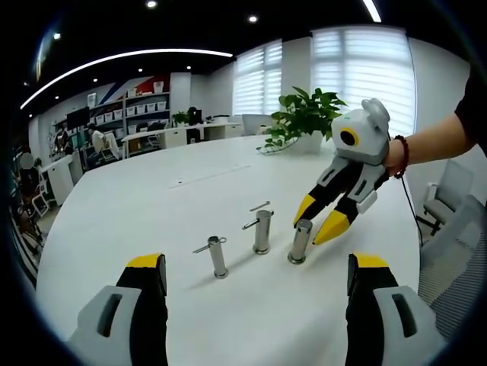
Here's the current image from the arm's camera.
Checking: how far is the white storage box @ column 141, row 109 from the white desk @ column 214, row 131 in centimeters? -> ~272.1 centimetres
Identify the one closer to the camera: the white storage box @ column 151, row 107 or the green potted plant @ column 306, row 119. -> The green potted plant
